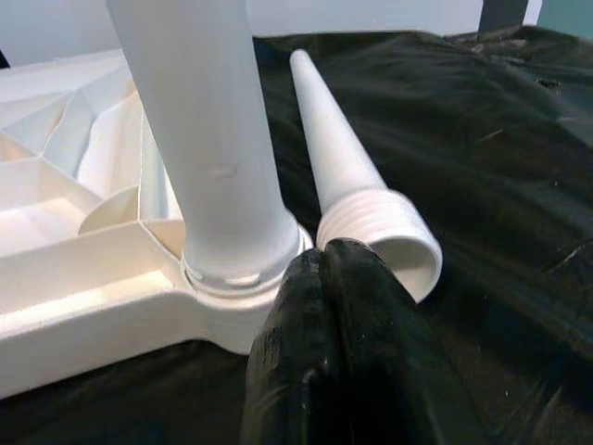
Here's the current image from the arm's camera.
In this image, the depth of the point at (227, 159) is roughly 100 millimetres.
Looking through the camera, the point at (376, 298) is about 65 millimetres away.
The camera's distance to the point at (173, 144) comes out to 99 millimetres.
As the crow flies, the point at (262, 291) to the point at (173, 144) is 52 millimetres.
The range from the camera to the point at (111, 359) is 132 millimetres.
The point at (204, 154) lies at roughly 99 millimetres from the camera.
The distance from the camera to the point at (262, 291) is 119 millimetres.
